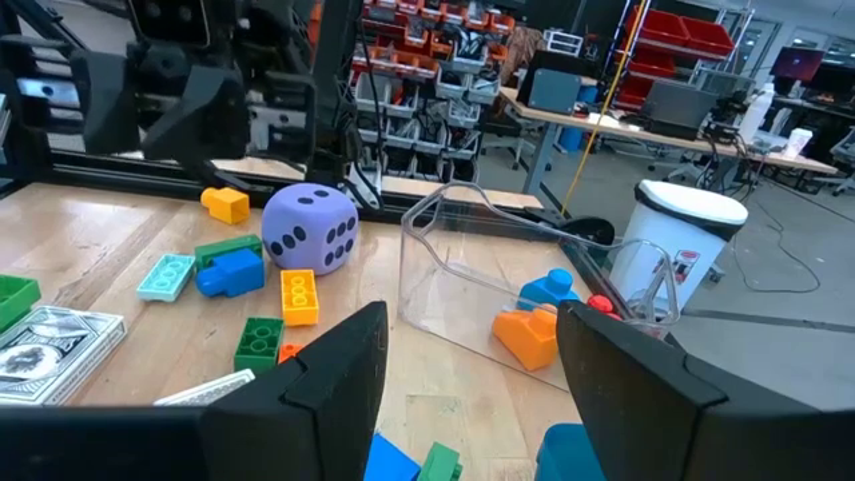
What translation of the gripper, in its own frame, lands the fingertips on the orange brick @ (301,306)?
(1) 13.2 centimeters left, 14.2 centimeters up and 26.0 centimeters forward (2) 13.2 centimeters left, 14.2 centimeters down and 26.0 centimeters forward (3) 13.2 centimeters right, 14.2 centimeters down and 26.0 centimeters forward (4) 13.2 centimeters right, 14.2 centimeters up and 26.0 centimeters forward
2
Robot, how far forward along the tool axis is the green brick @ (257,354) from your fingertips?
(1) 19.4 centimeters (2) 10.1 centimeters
1
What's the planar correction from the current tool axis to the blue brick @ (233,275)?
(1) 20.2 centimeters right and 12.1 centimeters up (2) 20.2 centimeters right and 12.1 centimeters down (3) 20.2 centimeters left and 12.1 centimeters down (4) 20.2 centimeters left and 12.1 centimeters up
3
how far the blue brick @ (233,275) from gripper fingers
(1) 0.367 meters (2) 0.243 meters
1
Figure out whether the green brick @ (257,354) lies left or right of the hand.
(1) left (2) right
1
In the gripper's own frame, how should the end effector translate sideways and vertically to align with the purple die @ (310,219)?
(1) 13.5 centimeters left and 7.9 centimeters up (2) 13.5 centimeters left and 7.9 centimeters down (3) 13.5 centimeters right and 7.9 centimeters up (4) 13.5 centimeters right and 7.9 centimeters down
2
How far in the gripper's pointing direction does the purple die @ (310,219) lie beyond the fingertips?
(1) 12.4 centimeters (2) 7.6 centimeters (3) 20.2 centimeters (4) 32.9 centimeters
4
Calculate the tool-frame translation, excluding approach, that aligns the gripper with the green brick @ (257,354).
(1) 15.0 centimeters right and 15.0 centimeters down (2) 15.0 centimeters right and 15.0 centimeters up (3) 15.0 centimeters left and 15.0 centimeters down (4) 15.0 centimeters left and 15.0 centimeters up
3
